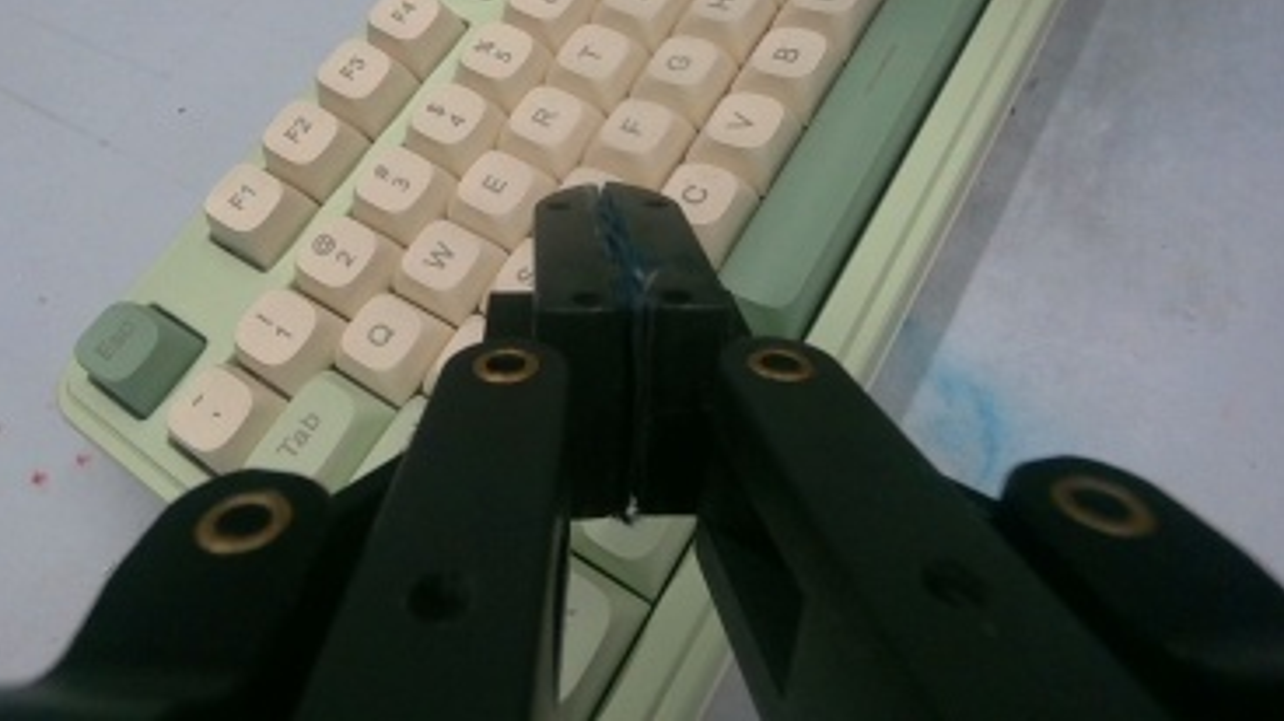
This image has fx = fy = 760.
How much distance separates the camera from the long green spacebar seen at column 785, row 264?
Depth: 13.3 cm.

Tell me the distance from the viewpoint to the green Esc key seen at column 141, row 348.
About 14.7 cm from the camera.

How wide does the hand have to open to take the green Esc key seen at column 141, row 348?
I'd estimate 1.9 cm.

